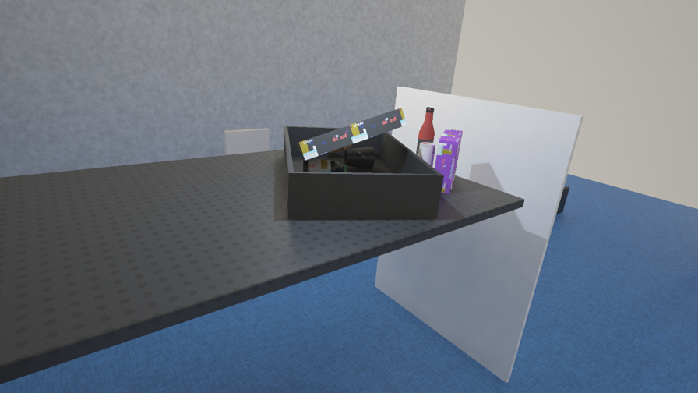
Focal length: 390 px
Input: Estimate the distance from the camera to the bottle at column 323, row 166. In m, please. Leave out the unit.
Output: 1.3
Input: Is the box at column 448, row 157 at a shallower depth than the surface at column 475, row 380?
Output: yes
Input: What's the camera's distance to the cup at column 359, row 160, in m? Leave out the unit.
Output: 1.4
